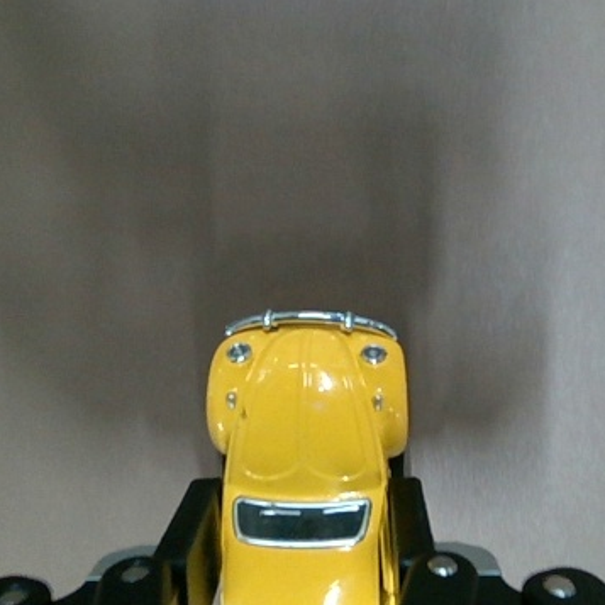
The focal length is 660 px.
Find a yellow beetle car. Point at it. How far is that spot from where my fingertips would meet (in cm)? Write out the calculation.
Where the fingertips would meet: pixel (306, 509), depth ≈ 16.4 cm
Yellow beetle car: pixel (305, 390), depth ≈ 13.3 cm
Forward = object depth − fingertip depth = 13.3 − 16.4 = -3.1 cm
Right of the fingertips ≈ 0.2 cm
Down from the fingertips ≈ -3.5 cm
Distance = √(forward² + right² + down²) = √((-3.1)² + 0.2² + (-3.5)²) = 4.7 cm
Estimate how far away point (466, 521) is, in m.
0.17
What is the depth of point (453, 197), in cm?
15.8
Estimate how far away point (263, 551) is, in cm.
12.7
